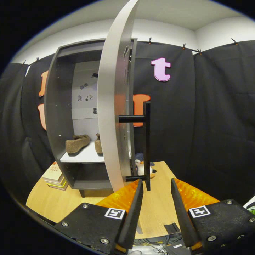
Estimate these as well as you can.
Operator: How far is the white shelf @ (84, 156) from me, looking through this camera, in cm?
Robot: 49.1 centimeters from the camera.
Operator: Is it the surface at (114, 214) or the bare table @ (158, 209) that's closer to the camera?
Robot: The surface at (114, 214) is the nearer one.
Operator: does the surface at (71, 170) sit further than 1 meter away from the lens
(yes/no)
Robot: No
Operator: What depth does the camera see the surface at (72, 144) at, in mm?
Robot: Estimated at 490 millimeters.
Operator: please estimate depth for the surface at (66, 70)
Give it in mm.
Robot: Looks like 518 millimeters.
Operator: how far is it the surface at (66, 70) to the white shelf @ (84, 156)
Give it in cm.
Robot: The distance is about 53.8 centimeters.
